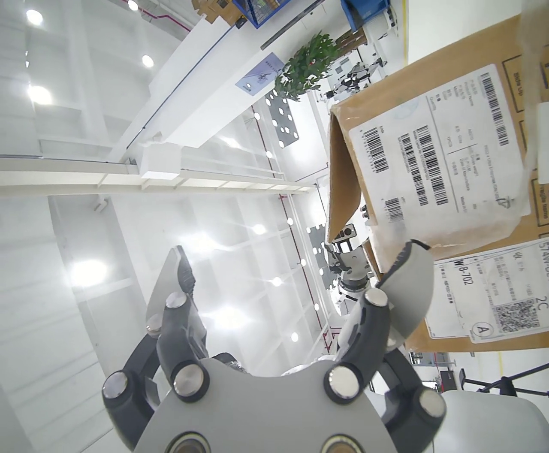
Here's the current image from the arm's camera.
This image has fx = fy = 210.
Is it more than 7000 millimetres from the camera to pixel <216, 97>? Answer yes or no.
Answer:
no
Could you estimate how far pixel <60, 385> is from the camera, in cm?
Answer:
268.8 centimetres
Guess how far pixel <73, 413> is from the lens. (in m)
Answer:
2.640 metres
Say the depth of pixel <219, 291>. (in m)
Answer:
4.766 metres
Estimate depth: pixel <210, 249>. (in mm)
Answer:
4896 millimetres
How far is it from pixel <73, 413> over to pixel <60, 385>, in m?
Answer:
0.426 metres
